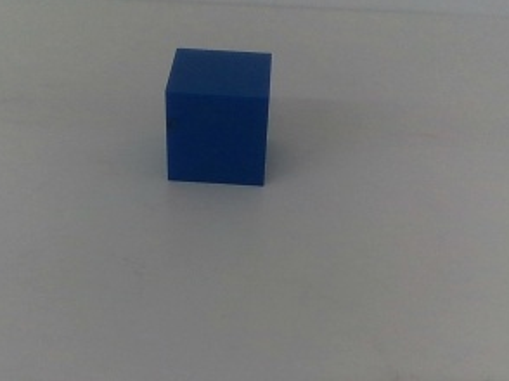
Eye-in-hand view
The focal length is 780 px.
> Camera distance of the blue cube?
38.6cm
> More than 12cm wide: is that true of the blue cube? Return a boolean.
False
> The blue cube: how long?
7.2cm
